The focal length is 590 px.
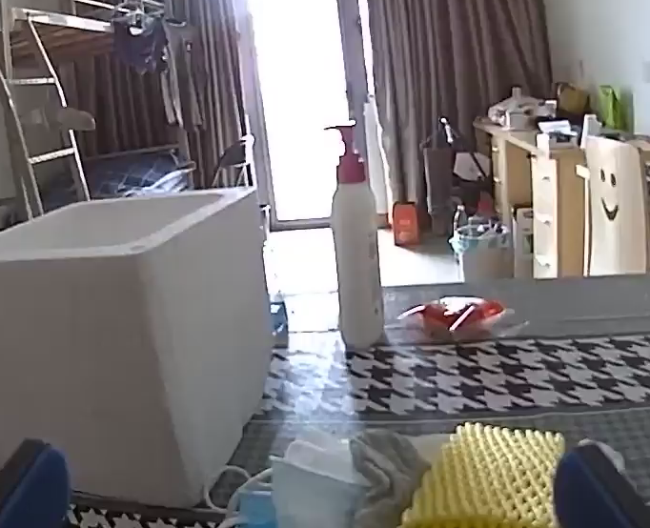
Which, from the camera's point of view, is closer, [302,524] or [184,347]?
[302,524]

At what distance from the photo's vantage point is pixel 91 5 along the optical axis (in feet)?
8.587

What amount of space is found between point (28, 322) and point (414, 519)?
0.786 ft

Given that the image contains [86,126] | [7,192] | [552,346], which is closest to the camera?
[552,346]

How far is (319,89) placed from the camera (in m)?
4.014

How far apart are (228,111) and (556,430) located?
383.2 cm

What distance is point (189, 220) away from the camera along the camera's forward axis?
341 mm

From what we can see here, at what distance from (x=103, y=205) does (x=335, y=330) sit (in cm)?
25.5

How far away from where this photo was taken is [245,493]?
0.764 ft

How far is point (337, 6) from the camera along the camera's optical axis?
12.559ft

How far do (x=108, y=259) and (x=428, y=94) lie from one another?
3.764 m

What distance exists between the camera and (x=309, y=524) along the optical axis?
0.226 meters

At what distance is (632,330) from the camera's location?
501mm

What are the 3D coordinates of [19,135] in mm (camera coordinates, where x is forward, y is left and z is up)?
(1825, 1070, 458)

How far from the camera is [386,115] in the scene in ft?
12.648

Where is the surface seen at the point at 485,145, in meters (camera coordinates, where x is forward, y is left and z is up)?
(3.481, -0.994, 0.736)

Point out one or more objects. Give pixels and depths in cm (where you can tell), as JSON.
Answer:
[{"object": "yellow foam net", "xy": [486, 482]}, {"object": "white foam box", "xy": [110, 335], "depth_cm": 29.9}, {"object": "white pump bottle", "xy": [357, 250], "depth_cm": 50.6}, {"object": "red packet", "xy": [453, 316], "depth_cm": 53.0}]

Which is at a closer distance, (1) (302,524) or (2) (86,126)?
(1) (302,524)
